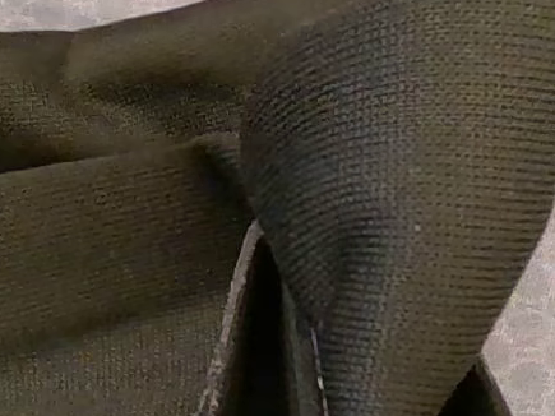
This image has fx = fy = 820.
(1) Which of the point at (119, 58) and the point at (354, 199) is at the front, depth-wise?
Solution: point at (354, 199)
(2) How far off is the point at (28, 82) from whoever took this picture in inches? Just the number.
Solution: 5.1
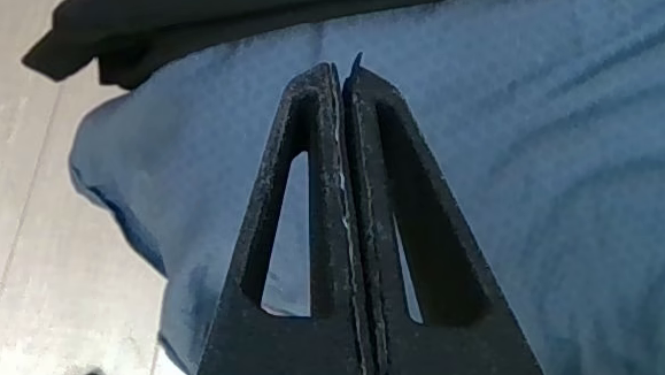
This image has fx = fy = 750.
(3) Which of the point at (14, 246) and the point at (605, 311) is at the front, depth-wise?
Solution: point at (605, 311)
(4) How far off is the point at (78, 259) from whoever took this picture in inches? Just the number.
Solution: 39.1
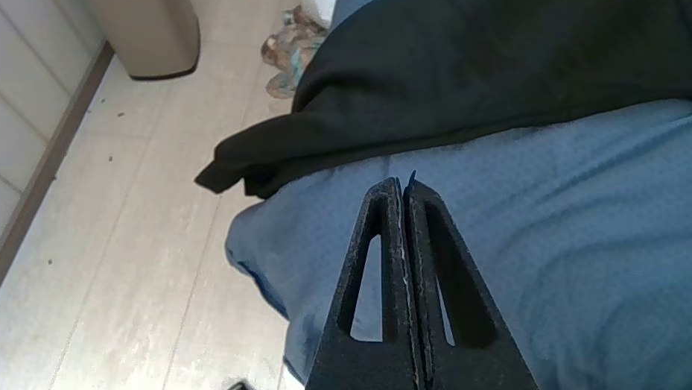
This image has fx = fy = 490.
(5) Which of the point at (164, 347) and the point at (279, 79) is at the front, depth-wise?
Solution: point at (164, 347)
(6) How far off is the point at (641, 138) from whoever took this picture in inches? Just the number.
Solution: 14.0
